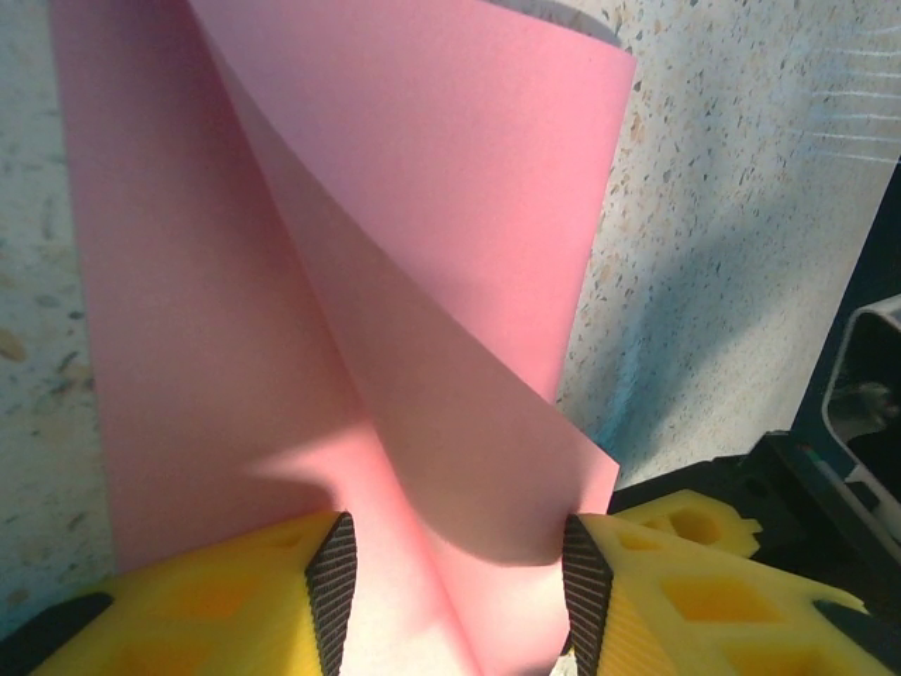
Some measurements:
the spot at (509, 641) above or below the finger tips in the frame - Below.
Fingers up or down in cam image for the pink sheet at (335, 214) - Up.
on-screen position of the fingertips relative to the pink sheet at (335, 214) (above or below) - Below.
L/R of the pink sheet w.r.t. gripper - Left.
